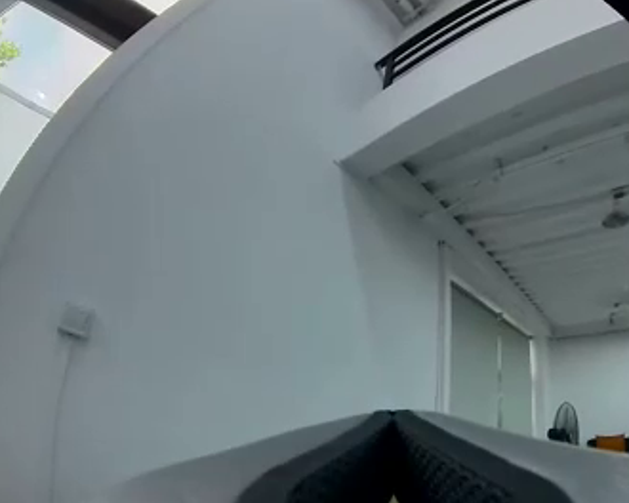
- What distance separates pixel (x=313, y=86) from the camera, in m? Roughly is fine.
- 1.67 meters
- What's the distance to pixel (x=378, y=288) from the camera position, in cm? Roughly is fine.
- 158 centimeters
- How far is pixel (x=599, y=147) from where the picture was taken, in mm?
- 1174 millimeters
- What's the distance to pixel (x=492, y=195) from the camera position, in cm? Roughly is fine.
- 186 centimeters
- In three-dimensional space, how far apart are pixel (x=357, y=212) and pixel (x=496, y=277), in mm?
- 1982 millimeters
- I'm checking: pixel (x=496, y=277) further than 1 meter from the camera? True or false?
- True
